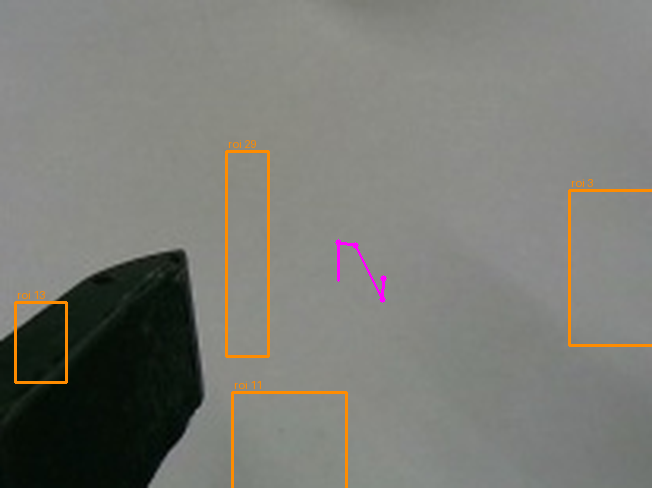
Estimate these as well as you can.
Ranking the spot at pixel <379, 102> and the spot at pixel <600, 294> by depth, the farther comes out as the spot at pixel <379, 102>.
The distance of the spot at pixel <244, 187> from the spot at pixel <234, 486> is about eight centimetres.
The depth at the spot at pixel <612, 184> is sixteen centimetres.
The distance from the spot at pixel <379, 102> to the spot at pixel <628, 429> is eleven centimetres.
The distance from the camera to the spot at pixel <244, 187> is twenty centimetres.
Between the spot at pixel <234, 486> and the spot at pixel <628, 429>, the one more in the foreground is the spot at pixel <628, 429>.
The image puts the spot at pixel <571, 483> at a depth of thirteen centimetres.
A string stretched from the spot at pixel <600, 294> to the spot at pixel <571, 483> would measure four centimetres.
